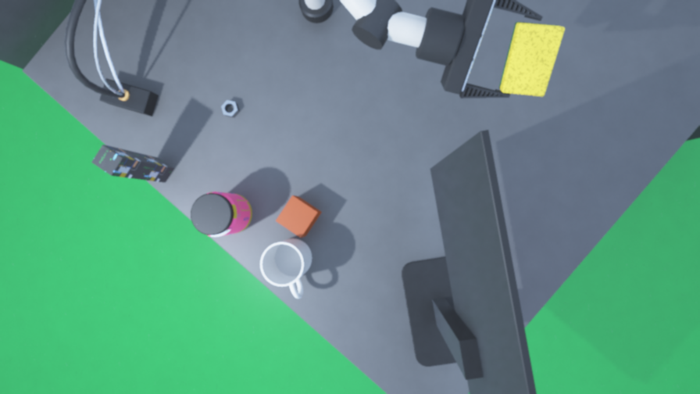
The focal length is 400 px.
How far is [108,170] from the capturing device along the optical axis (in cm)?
71.3

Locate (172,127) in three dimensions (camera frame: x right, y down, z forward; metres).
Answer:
(-0.397, -0.156, 0.900)

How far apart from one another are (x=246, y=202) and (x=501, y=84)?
54.7 centimetres

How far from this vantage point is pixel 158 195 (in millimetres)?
1793

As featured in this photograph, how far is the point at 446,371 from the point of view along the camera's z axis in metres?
0.846

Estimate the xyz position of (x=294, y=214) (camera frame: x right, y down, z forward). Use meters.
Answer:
(-0.113, 0.036, 0.814)

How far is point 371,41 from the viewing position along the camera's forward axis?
60.8 cm

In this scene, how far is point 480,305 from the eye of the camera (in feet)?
1.692

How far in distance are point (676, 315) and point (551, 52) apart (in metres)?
1.627

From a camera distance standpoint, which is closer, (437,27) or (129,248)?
(437,27)

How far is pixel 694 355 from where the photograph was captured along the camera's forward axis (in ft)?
5.354

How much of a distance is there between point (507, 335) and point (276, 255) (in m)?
0.559

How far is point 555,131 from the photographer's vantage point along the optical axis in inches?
33.38

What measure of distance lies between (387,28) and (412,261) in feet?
1.553

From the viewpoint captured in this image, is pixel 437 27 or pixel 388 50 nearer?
pixel 437 27

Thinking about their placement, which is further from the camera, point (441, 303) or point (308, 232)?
point (308, 232)

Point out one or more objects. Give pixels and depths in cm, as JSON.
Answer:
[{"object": "mug", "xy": [287, 263], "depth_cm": 87.0}, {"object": "nut", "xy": [226, 107], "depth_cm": 88.4}, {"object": "monitor", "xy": [474, 281], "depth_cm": 52.8}, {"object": "box", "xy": [131, 164], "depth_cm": 74.7}]

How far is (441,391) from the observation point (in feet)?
2.774
